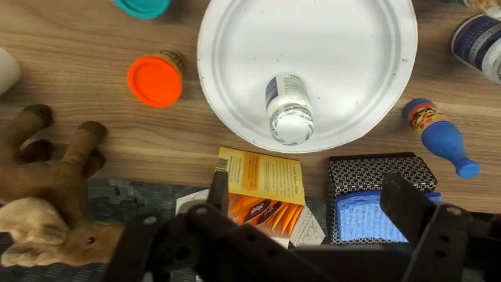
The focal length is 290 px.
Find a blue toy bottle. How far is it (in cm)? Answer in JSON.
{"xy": [442, 134], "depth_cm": 27.7}
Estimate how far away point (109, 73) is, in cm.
33.3
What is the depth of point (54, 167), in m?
0.311
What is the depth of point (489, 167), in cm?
38.2
